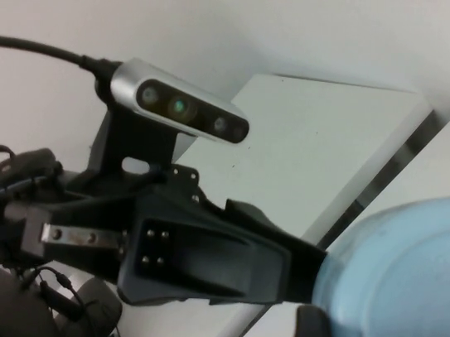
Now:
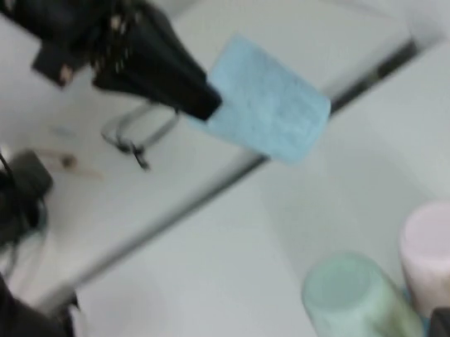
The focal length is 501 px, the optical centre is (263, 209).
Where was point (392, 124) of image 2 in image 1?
[433, 195]
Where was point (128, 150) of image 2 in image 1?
hidden
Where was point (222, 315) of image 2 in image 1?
out of view
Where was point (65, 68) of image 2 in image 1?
moved
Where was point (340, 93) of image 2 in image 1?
[377, 171]
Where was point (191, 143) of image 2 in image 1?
hidden
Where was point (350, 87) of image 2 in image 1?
[384, 166]
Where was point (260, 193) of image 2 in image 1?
hidden
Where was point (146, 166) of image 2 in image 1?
hidden
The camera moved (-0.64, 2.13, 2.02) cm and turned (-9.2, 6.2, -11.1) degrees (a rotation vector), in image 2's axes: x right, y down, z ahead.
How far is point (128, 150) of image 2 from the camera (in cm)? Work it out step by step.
In image 1: hidden, so can't triangulate
Estimated depth: about 89.8 cm
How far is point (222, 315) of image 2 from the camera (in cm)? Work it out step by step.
In image 1: out of view, so can't triangulate
Estimated depth: about 56.9 cm
